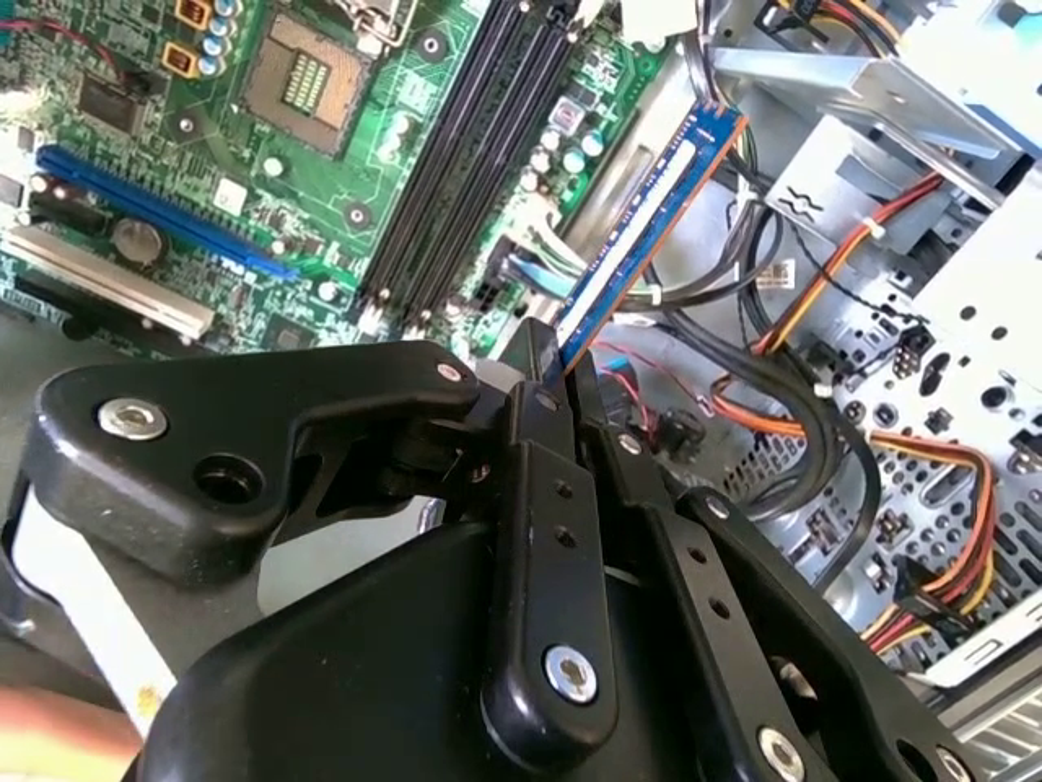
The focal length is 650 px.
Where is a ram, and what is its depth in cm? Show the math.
Position in the image: (643, 228)
Endpoints: (560, 355), (720, 103)
Size in pixels = √((720 - 560)² + (355 - 103)²) = 299 px
True size ≈ 6.2 cm
Distance from the camera = focal length · true size / size in pixels = 650 · 6.2 / 299 = 13.5 cm
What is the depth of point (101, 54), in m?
0.251
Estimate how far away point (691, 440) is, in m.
0.313
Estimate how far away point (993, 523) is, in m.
0.208
